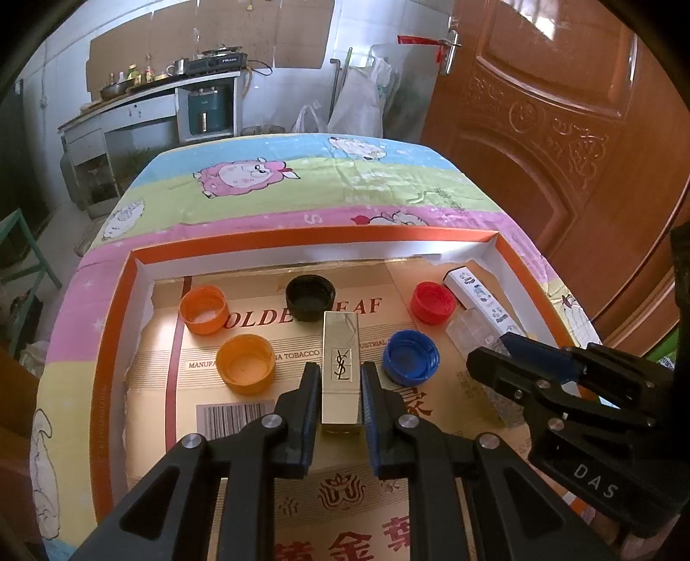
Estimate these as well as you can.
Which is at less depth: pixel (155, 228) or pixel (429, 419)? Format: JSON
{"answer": "pixel (429, 419)"}
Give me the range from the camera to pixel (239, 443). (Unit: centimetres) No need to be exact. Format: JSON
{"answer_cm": 7}
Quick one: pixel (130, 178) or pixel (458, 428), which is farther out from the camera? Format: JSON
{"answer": "pixel (130, 178)"}
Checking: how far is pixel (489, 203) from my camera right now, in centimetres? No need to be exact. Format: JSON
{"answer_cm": 34}
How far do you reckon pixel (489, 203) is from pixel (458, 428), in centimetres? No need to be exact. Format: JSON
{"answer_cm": 34}
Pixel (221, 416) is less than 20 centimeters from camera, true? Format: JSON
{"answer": true}
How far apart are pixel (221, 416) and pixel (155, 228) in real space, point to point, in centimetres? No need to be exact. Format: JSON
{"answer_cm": 20}
